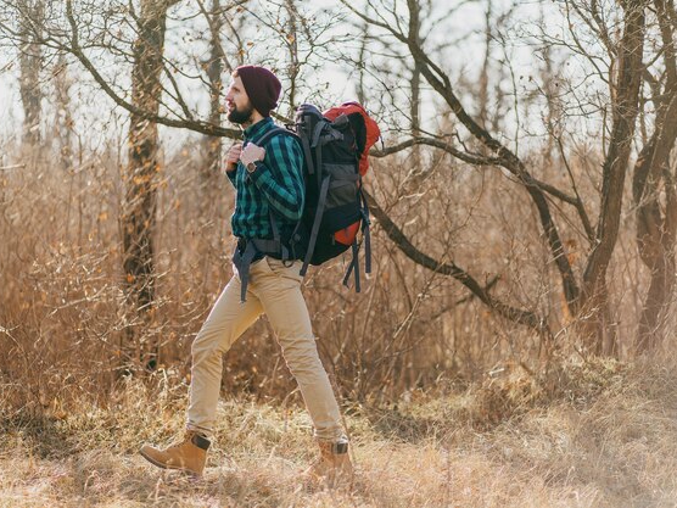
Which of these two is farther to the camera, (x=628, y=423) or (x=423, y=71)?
(x=423, y=71)

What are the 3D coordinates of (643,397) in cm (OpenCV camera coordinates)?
(192, 90, 604)

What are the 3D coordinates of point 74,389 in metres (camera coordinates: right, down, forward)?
(-1.65, 0.85, 6.06)

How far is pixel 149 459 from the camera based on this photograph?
445 cm

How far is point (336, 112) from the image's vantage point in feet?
14.6

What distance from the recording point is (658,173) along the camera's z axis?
7.34 m

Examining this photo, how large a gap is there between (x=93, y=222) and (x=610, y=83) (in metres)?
4.08

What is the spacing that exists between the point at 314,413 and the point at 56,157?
4.89 meters

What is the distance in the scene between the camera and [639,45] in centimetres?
620

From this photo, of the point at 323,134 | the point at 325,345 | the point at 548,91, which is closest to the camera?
the point at 323,134

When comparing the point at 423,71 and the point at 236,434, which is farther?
the point at 423,71

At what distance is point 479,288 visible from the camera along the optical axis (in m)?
7.55

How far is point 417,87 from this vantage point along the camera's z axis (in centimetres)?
769

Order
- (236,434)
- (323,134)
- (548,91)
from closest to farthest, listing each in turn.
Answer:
(323,134) < (236,434) < (548,91)

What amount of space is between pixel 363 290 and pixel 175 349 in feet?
5.56

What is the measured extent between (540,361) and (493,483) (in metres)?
1.98

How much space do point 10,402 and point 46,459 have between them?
2.52ft

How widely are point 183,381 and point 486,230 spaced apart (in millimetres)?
4966

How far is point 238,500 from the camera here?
431 centimetres

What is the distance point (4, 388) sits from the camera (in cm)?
584

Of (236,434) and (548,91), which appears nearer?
(236,434)

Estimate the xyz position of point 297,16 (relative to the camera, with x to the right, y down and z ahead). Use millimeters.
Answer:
(-272, -1586, 6440)

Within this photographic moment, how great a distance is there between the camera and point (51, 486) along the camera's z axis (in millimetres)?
4616
